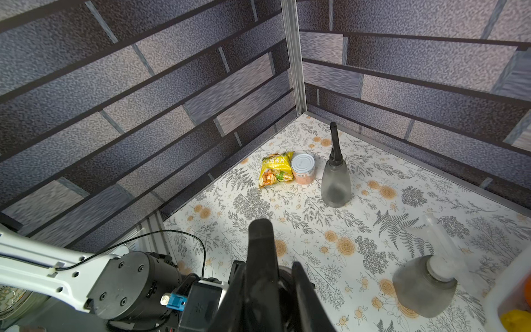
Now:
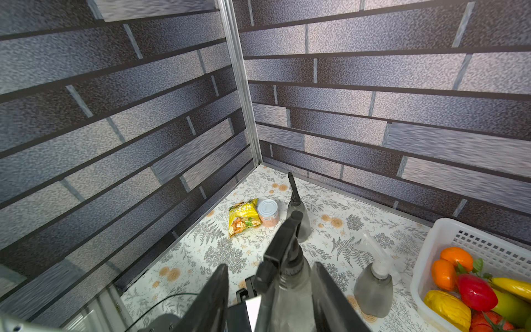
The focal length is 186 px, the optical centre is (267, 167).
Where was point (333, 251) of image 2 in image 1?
[376, 225]
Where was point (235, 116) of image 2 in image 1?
[277, 50]
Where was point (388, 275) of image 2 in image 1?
[453, 279]
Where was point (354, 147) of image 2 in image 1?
[440, 93]
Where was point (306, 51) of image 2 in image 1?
out of view
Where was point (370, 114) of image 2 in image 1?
[485, 34]
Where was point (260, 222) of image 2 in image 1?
[292, 178]
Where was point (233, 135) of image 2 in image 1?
[274, 75]
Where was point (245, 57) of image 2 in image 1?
out of view
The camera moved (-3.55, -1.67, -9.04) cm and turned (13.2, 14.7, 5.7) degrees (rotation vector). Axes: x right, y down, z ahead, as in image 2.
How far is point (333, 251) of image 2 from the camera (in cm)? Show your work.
Same point in image 1: (376, 225)
Lens distortion: small, but non-square pixels can throw off triangulation
Estimated depth ≈ 58.5 cm
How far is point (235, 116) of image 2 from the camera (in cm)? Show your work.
Same point in image 1: (277, 50)
Lens distortion: small, but non-square pixels can throw off triangulation
Estimated depth ≈ 83.9 cm
